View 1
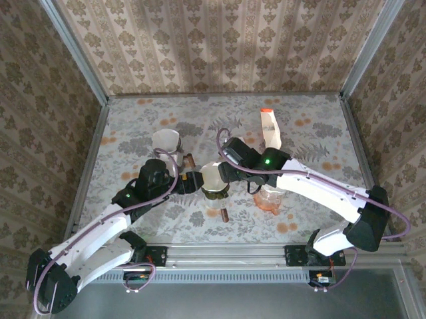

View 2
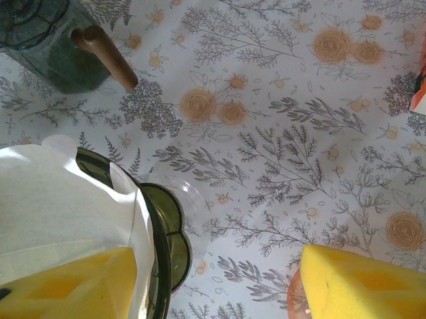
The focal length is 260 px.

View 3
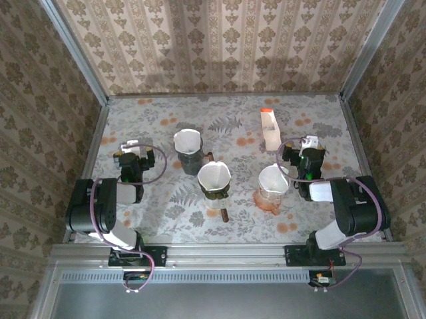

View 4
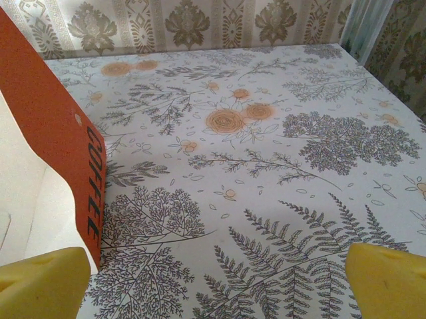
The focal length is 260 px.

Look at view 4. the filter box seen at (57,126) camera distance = 0.16 meters
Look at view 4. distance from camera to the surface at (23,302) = 0.06 meters
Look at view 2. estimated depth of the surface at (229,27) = 0.32 meters
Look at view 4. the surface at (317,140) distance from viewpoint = 0.26 meters
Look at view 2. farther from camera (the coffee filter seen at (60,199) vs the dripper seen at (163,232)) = The coffee filter
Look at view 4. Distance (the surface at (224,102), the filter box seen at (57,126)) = 0.18 meters
